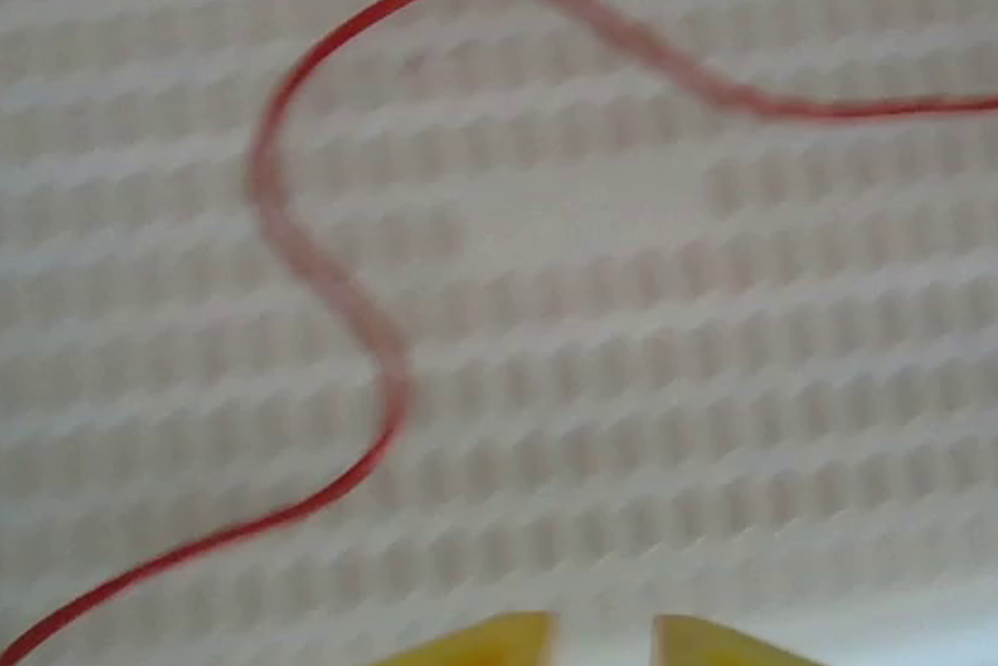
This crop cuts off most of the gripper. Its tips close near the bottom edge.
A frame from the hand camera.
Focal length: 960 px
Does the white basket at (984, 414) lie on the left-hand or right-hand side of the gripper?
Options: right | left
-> right
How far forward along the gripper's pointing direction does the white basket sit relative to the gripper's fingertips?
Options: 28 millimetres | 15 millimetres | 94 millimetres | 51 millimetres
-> 94 millimetres
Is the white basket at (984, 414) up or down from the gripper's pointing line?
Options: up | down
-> down
